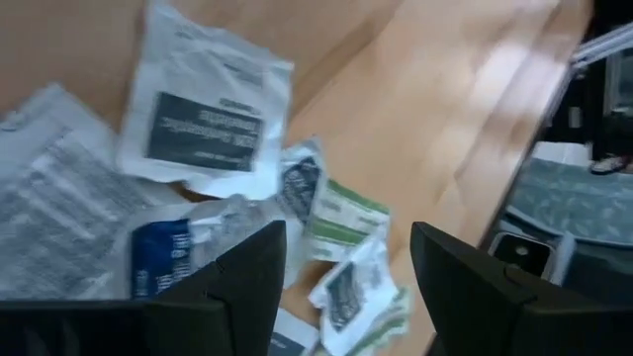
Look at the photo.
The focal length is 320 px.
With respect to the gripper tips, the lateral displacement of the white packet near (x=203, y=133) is 47 mm left.
